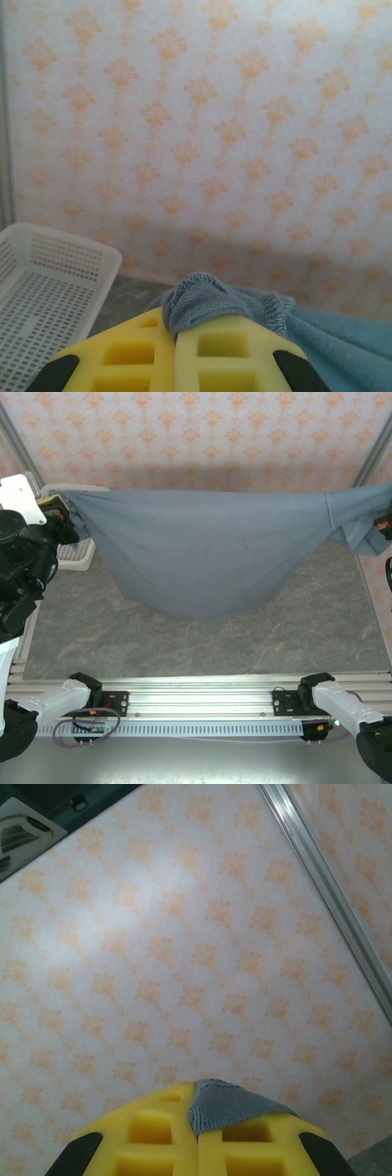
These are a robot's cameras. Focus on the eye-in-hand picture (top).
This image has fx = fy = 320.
**Question:** Please compute the straight-line distance between the spot at pixel <220, 317> and the basket near <13, 303>.
a) 69.2 cm
b) 39.2 cm
**Answer:** a

**Question:** What distance separates the spot at pixel <372, 298> from the camera?
a) 82.1 cm
b) 41.0 cm
c) 328.9 cm
d) 164.3 cm
**Answer:** a

**Question:** What distance separates the spot at pixel <372, 298> from the spot at pixel <343, 197>?
a) 17.7 cm
b) 32.0 cm
**Answer:** b

**Question:** Depth of the basket near <13, 303> from the viewer?
a) 62.7 cm
b) 36.7 cm
**Answer:** a

**Question:** What distance separates the spot at pixel <382, 120> from the spot at pixel <350, 287>?
a) 41.8 cm
b) 66.2 cm
c) 104.7 cm
d) 165.8 cm
**Answer:** a

**Question:** quick check: the spot at pixel <350, 287> or the spot at pixel <343, 197> closer to cam?
a) the spot at pixel <343, 197>
b) the spot at pixel <350, 287>
**Answer:** a

